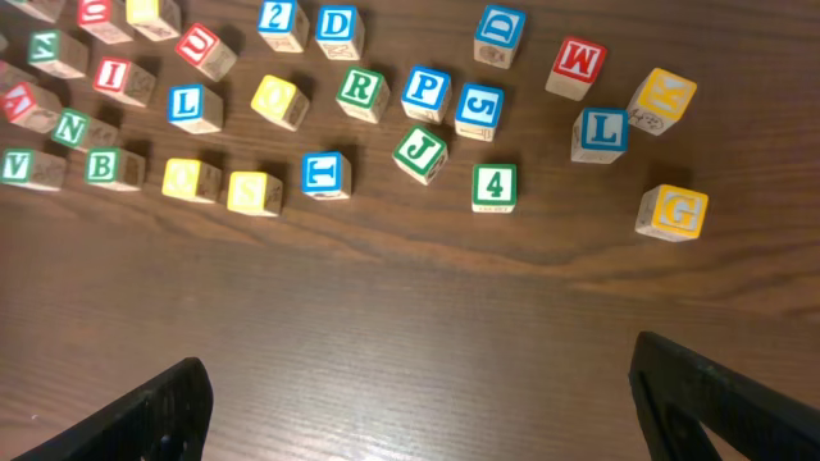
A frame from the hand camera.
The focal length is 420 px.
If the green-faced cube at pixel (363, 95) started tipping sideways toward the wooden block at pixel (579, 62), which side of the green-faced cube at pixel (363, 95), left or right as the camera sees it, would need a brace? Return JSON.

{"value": "right"}

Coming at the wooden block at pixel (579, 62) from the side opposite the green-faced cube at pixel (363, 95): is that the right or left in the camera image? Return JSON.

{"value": "right"}

